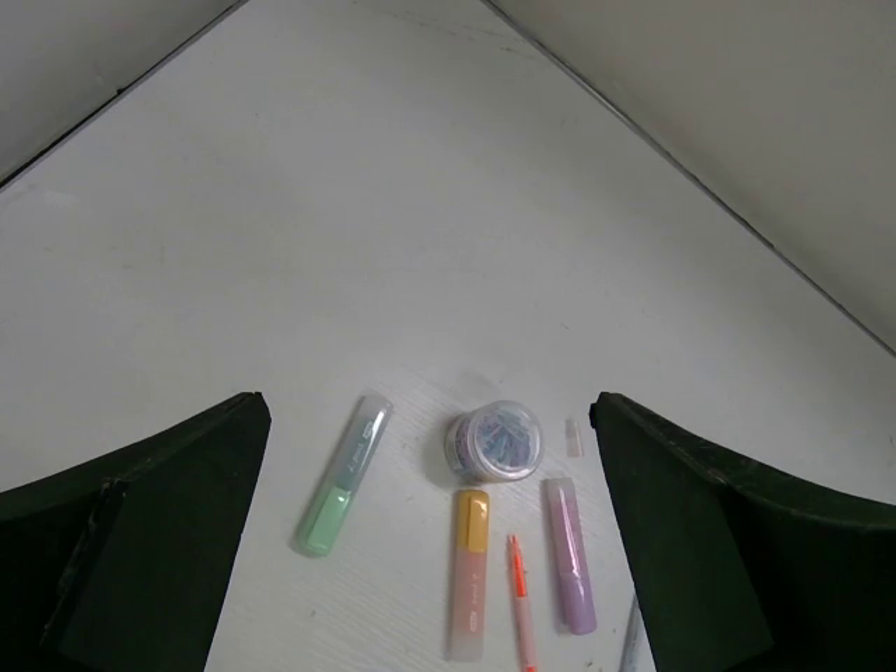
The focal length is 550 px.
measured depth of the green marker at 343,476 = 38.1 cm
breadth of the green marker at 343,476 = 2.5 cm
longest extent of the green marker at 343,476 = 11.9 cm
